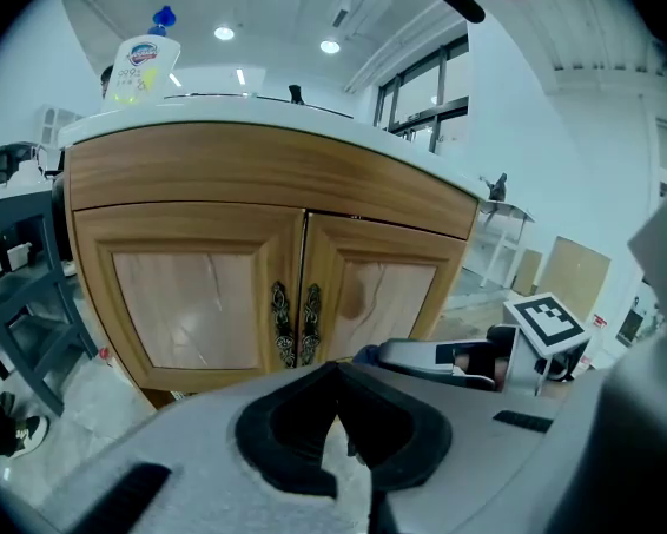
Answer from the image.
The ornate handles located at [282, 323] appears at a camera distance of 8.0 in.
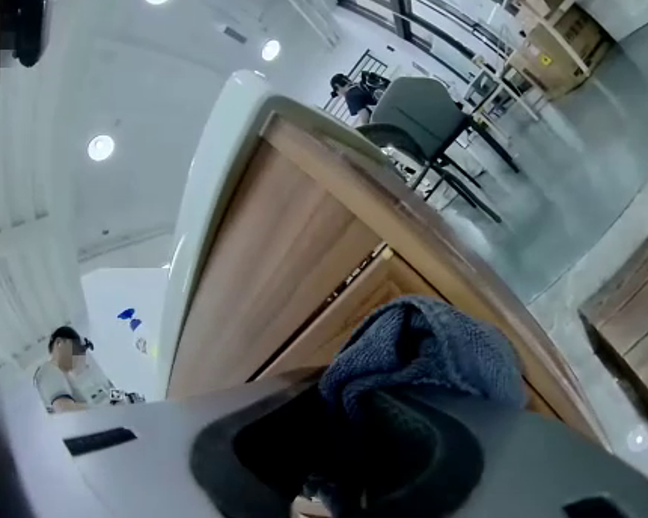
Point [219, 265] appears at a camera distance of 5.2 in.
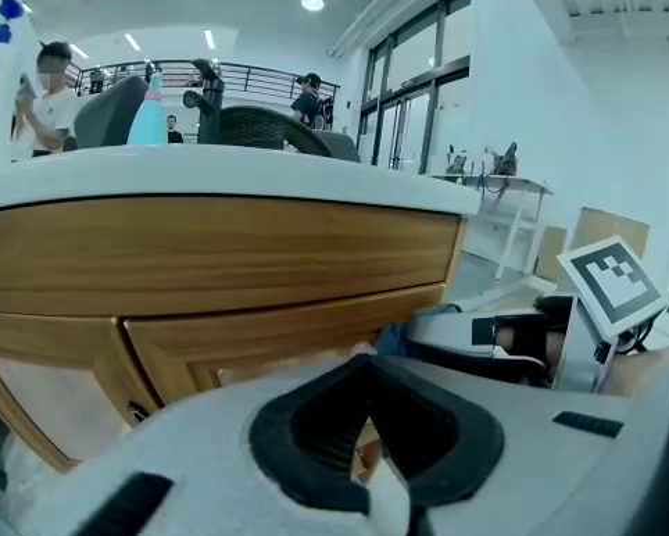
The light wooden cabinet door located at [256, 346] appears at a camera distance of 5.8 in.
